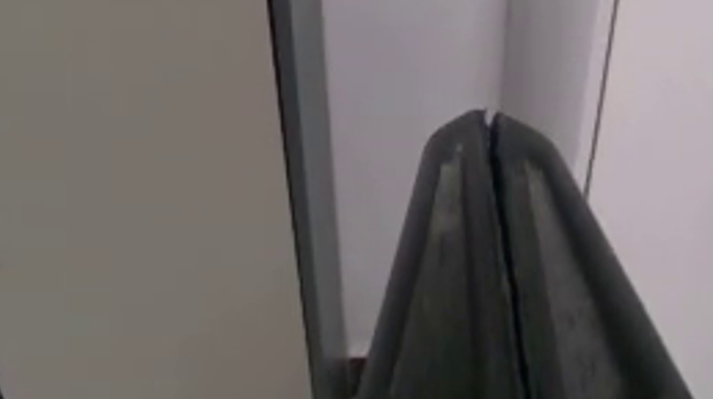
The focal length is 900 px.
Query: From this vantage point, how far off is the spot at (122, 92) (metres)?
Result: 0.501 metres from the camera.
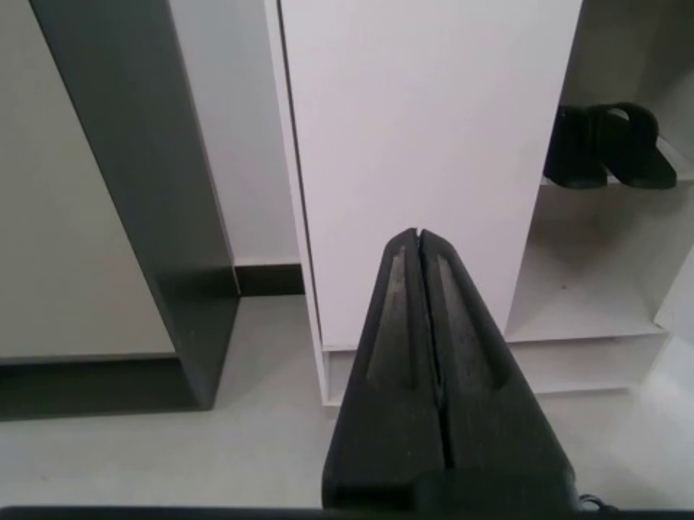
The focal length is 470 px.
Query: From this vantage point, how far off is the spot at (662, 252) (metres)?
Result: 0.578 metres from the camera.
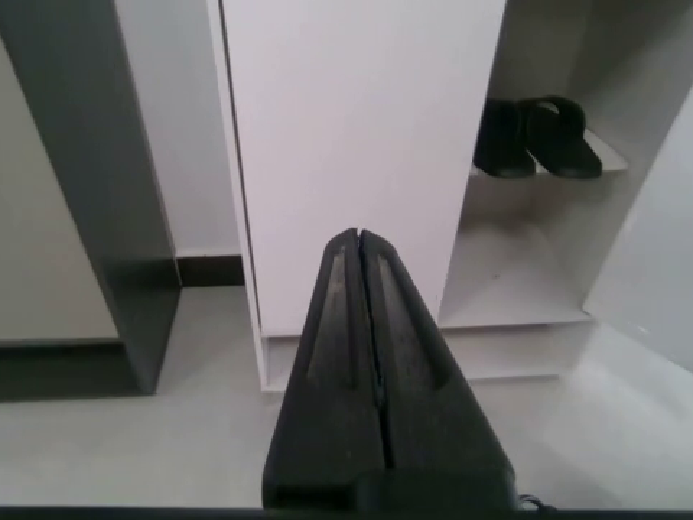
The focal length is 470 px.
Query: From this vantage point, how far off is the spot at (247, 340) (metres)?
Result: 0.765 metres from the camera.
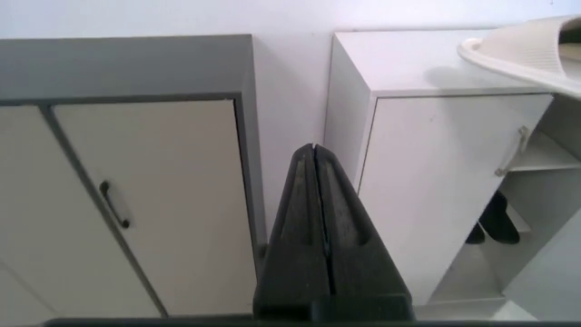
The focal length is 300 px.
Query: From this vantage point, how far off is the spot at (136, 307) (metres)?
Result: 0.671 metres from the camera.
